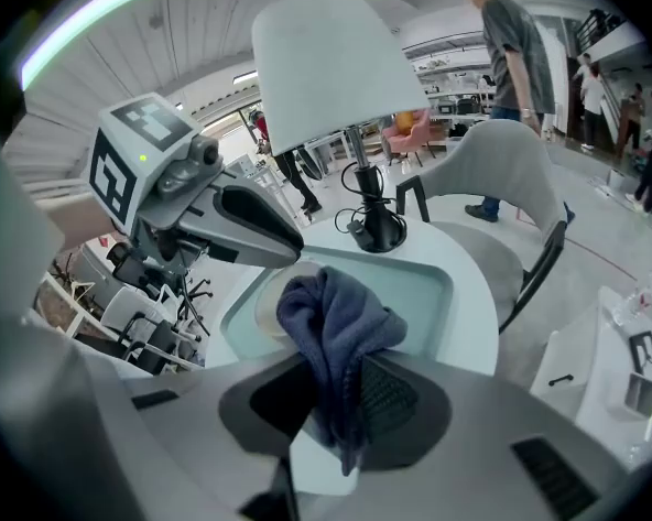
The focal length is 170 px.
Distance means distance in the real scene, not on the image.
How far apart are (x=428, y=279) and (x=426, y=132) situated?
110.04 inches

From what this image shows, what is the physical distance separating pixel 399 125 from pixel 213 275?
3577mm

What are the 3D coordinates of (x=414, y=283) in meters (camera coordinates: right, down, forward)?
(0.121, 0.032, 0.209)

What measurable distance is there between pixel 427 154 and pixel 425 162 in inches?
14.87

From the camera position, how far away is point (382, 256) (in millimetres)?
251

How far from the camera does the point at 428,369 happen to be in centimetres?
5.8

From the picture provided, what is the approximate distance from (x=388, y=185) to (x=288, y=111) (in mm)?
2164

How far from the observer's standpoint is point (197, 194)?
112 millimetres

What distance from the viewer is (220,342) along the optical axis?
0.269 m

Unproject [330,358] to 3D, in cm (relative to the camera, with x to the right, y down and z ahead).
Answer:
(0.2, 5.5, 8.6)

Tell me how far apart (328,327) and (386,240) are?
21.1cm

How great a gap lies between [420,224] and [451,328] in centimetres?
20.5

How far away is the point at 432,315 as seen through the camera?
170 mm

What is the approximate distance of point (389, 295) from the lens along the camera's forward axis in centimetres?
21.3

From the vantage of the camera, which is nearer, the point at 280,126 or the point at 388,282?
the point at 280,126

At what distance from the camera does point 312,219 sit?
2.027 m

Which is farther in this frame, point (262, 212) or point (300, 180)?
point (300, 180)

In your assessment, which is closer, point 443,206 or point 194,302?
point 443,206

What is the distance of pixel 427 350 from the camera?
0.474 ft

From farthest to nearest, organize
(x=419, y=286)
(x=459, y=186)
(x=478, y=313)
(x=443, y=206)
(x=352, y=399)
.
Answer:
(x=443, y=206) > (x=459, y=186) > (x=419, y=286) > (x=478, y=313) > (x=352, y=399)

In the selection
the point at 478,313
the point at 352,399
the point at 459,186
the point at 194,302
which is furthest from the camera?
the point at 194,302

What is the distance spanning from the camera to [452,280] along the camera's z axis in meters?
0.172

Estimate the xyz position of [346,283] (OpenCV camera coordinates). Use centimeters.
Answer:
(1.3, 1.5, 10.6)
